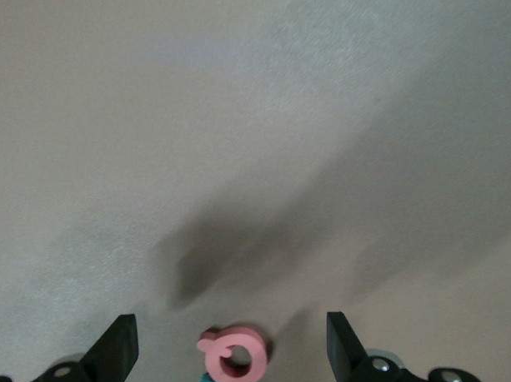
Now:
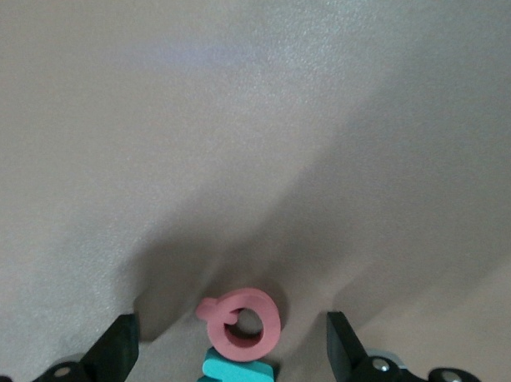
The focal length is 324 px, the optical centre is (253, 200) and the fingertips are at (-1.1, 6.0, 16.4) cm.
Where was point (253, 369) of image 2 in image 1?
out of view
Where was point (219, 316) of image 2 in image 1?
[216, 350]
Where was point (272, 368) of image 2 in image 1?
out of view
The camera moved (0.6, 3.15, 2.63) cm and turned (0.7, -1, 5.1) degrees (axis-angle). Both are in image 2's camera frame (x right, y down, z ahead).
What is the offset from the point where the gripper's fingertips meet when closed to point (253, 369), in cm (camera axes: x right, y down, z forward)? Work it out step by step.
Match in image 1: out of view, so can't triangulate
Depth by eye ≈ 14.8 cm
Right of the camera = (x - centre x) × depth / focal length = (253 - 253) × 14.8 / 324 = 0.0 cm
Down from the camera = (y - centre y) × depth / focal length = (369 - 200) × 14.8 / 324 = 7.7 cm
From the fingertips = (right, down, depth) - fingertips = (0.0, 7.7, 14.8) - (-1.1, 6.0, 16.4) = (1.1, 1.7, -1.6) cm
Between the fingers? maybe
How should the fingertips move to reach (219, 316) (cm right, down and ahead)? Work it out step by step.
Match in image 1: (216, 350)
Lens distortion: small
With the camera's turn undone = (216, 350) rotated by (-0.7, 1, -5.1) degrees = (235, 357)
Shift in y = 357 - 316 = 41 px
Pixels from centre = 357 - 200 = 157 px
Depth = (focal length × move down - pixels from centre × move ahead) / shift = (324 × 3.15 - 157 × 2.63) / 41 = (1020.6 - 412.91) / 41 = 607.69 / 41 = 14.8 cm
Right of the camera = (x - centre x) × depth / focal length = (219 - 253) × 14.8 / 324 = -1.6 cm
Down from the camera = (y - centre y) × depth / focal length = (316 - 200) × 14.8 / 324 = 5.3 cm
From the fingertips = (right, down, depth) - fingertips = (-1.6, 5.3, 14.8) - (-1.1, 6.0, 16.4) = (-0.5, -0.7, -1.6) cm
Between the fingers? yes
